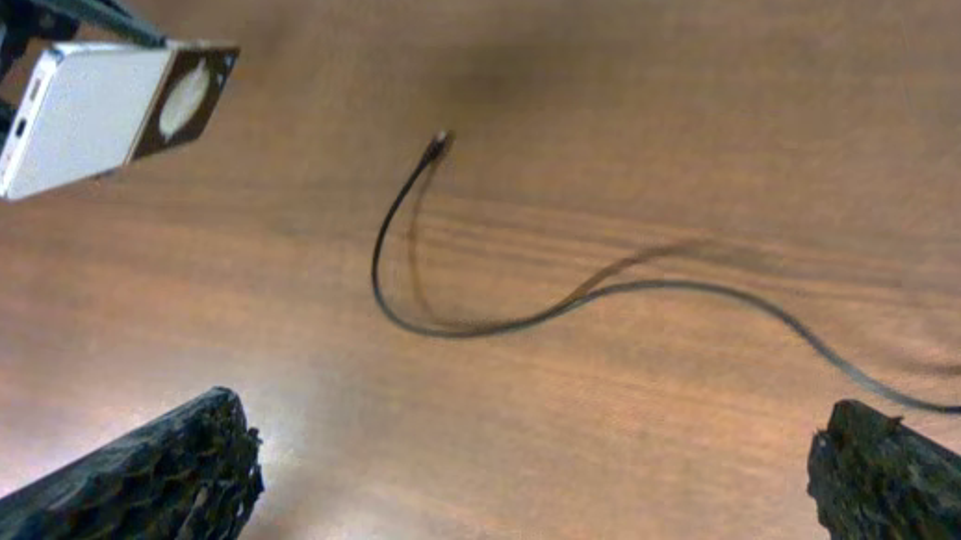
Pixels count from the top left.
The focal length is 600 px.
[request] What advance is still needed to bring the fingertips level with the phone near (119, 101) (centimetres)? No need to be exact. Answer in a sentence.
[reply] Depth-wise, along the approach, the phone near (119, 101) lies in front of the fingers by 21 cm.
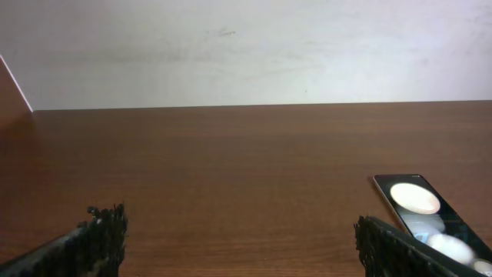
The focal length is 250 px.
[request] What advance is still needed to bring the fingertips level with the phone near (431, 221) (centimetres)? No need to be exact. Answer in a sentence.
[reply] Depth-wise, along the approach, the phone near (431, 221) lies in front of the fingers by 15 cm.
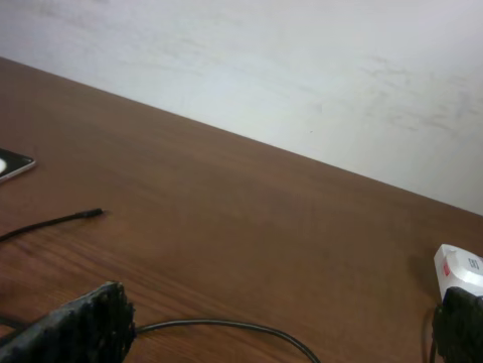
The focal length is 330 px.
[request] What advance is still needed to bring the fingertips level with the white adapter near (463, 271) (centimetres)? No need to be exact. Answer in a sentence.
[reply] Depth-wise, along the approach, the white adapter near (463, 271) lies in front of the fingers by 20 cm.
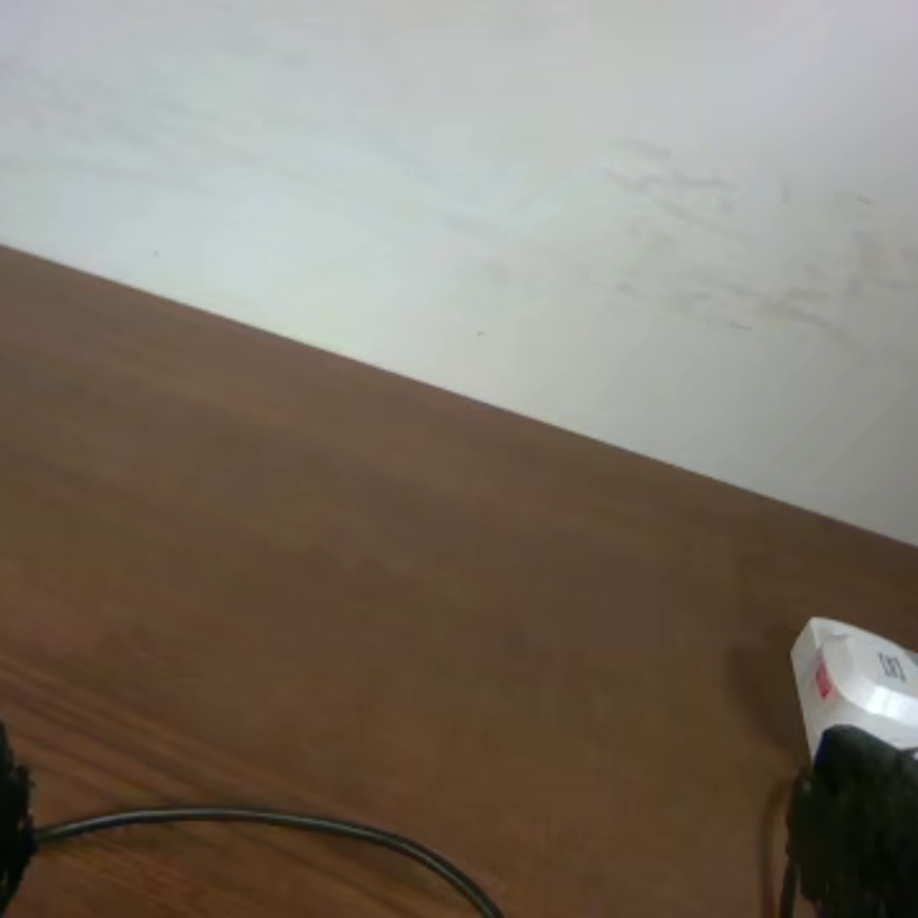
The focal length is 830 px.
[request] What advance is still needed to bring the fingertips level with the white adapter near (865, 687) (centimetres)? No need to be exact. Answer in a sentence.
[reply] Depth-wise, along the approach, the white adapter near (865, 687) lies in front of the fingers by 20 cm.
